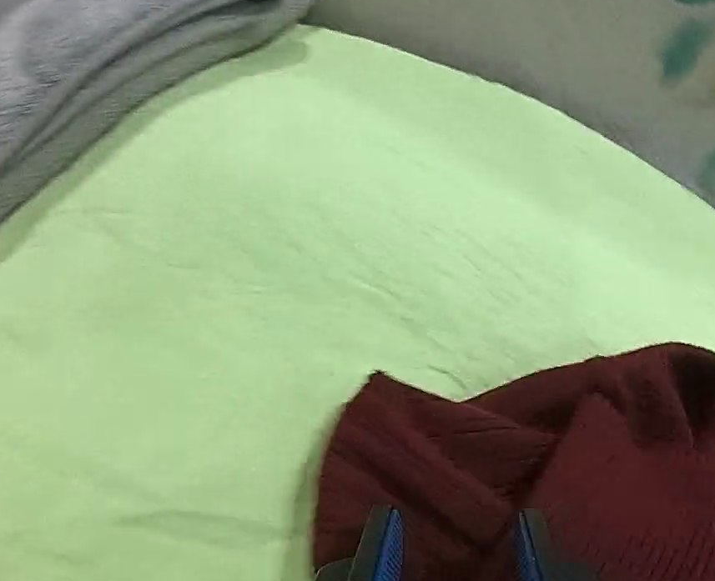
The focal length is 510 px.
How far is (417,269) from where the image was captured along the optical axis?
213 millimetres

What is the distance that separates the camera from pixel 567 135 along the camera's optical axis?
30.7cm

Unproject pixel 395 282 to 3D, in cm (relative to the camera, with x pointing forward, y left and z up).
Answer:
(20.7, -1.5, 0.3)

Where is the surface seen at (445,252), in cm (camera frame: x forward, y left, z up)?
(22.2, -3.7, 1.7)

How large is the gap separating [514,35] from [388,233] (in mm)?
197

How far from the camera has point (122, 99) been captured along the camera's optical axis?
9.20 inches

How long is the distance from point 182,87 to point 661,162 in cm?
31.9

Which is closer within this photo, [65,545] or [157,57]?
[65,545]

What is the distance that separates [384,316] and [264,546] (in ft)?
0.32

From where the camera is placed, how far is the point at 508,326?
8.07 inches

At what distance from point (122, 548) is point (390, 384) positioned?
0.10 m

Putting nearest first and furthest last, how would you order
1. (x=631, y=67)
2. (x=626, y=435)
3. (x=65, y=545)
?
(x=65, y=545) → (x=626, y=435) → (x=631, y=67)

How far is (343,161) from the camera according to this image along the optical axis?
24.6cm

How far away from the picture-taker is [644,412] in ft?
0.54

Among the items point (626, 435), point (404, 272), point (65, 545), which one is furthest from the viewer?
point (404, 272)

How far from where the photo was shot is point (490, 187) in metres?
0.26

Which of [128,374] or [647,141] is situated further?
[647,141]

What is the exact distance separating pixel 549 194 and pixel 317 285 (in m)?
0.15

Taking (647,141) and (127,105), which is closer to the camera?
(127,105)

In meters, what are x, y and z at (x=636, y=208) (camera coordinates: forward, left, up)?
(0.284, -0.168, 0.057)

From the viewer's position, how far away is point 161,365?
165 millimetres

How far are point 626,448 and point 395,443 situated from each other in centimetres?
7.8

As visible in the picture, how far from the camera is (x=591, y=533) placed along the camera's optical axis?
12.2 cm
